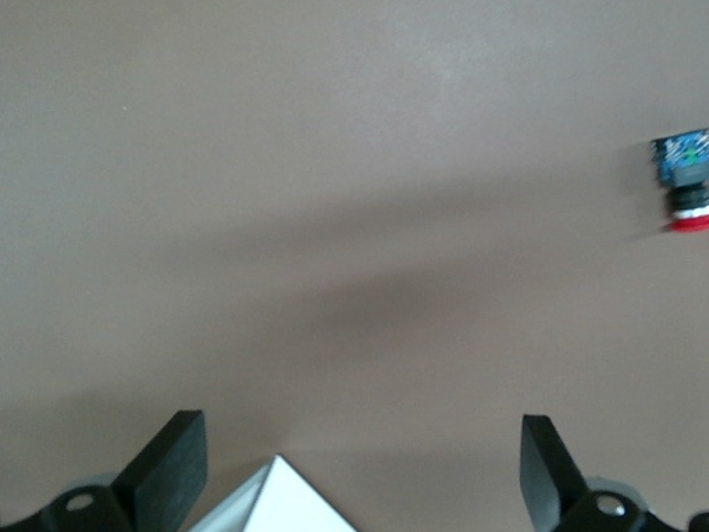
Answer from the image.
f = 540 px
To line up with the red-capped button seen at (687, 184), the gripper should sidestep right.
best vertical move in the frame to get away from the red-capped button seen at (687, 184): down
